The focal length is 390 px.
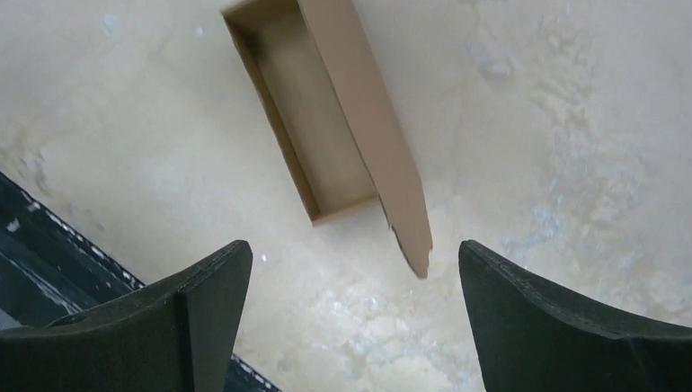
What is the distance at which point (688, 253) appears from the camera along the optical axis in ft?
1.075

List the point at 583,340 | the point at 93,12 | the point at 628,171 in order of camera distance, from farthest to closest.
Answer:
the point at 93,12
the point at 628,171
the point at 583,340

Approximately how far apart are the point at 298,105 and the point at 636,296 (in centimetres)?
34.6

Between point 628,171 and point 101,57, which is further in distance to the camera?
point 101,57

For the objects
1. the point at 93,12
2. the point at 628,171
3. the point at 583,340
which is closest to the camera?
the point at 583,340

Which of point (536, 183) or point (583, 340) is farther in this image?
point (536, 183)

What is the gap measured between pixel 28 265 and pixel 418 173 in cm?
38.6

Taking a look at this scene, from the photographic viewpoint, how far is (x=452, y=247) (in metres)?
0.348

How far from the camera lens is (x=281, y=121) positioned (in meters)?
0.349

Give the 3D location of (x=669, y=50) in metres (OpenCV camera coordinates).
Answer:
(0.269, -0.120, 0.315)

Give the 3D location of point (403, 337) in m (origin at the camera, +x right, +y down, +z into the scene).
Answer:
(0.053, 0.133, 0.360)

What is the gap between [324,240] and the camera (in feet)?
1.177

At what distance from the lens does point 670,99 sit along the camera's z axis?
12.54 inches

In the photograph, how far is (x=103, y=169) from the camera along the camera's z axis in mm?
374

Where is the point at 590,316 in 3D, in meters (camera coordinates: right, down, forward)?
(0.047, 0.023, 0.072)

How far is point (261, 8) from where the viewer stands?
314 mm

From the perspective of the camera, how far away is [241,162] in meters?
0.360

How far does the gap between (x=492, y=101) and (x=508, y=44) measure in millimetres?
48

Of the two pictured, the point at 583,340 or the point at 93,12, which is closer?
the point at 583,340

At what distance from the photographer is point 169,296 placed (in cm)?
9.0

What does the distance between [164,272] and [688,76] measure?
496 mm

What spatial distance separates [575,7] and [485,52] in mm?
81
